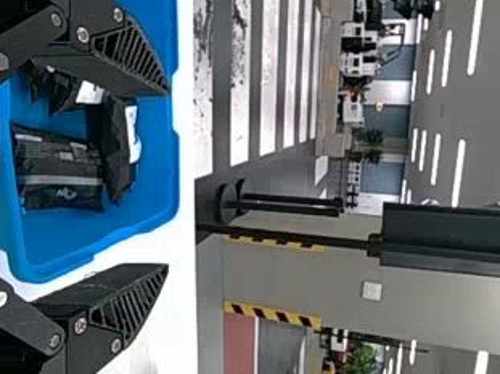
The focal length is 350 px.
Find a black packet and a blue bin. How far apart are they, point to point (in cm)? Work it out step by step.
Black packet: at (58, 162), depth ≈ 33.9 cm
Blue bin: at (52, 241), depth ≈ 33.3 cm
Gap in the image plane ≈ 7.7 cm
Depth gap = 33.9 - 33.3 = 0.6 cm
Distance = √(gap in the image plane² + depth gap²) = √(7.7² + 0.6²) = 7.7 cm
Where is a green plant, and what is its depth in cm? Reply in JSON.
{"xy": [360, 353], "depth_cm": 903.8}
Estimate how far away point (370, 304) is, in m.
2.525
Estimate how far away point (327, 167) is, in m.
8.634
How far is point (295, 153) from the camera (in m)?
5.047
